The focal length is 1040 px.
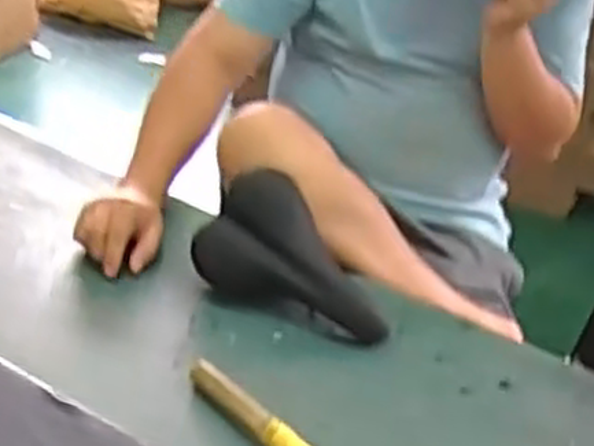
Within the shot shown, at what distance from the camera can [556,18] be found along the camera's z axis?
5.059 ft

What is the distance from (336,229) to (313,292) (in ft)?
0.30

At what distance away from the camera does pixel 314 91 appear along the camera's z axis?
1605mm

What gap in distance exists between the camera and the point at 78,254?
1.31m

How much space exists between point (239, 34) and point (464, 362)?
558mm

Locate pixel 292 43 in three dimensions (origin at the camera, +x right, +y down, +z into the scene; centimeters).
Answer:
(-0.6, -27.2, 158.7)

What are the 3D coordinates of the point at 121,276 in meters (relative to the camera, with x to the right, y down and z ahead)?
(-0.222, 0.068, 1.310)

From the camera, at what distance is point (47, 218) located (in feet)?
4.49

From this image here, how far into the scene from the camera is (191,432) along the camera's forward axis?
43.45 inches

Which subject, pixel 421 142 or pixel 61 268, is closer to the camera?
pixel 61 268

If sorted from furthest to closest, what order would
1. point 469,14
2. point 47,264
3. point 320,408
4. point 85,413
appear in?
point 469,14 > point 47,264 > point 320,408 > point 85,413

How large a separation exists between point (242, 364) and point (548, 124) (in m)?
0.65

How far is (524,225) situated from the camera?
2.86 metres

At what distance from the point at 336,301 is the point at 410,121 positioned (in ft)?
1.29

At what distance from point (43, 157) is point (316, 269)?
480mm

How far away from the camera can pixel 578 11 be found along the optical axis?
5.082ft

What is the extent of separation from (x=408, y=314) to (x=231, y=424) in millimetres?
269

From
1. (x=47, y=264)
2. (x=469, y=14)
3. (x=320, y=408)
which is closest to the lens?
(x=320, y=408)

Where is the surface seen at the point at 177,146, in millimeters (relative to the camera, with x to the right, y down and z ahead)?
(-163, -104, 1416)

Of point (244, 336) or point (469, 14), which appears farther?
point (469, 14)

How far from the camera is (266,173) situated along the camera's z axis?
1262 millimetres

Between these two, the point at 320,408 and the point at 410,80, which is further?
the point at 410,80

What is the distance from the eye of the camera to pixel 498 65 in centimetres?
149.9
